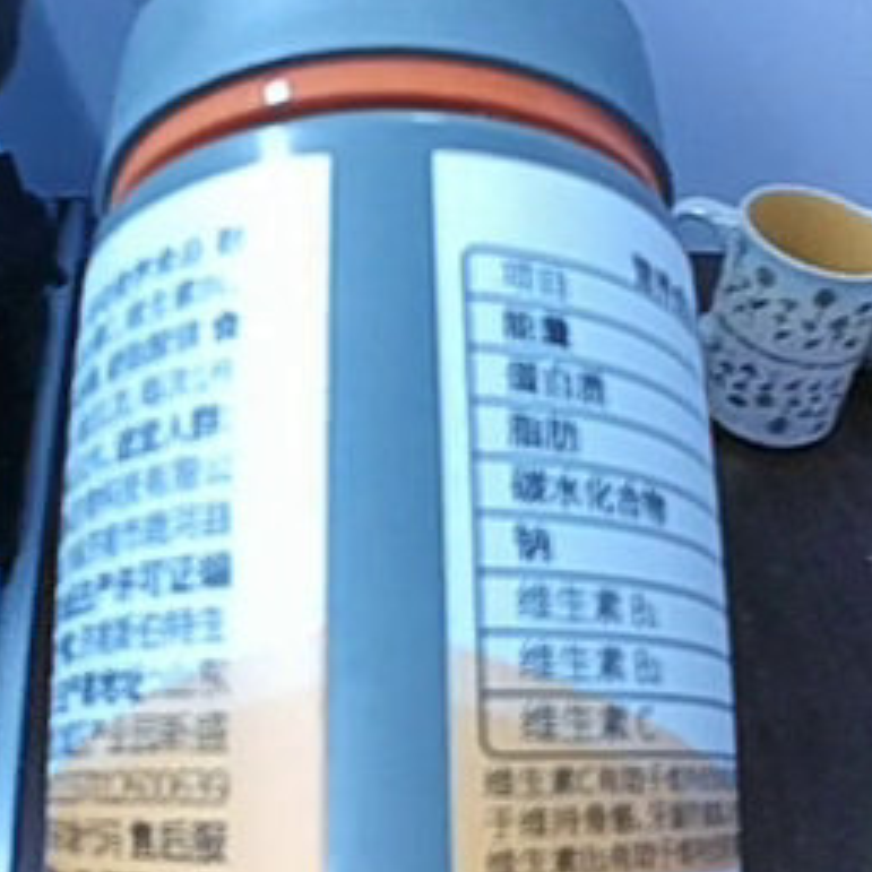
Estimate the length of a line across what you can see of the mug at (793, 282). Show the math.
Real size: about 13.8 cm
Opposite edges: (777, 189), (822, 439)
Apparent size = sqrt((822 - 777)^2 + (439 - 189)^2) = 254 px
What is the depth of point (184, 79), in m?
0.083
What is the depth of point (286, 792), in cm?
6.2
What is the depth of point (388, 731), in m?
0.062
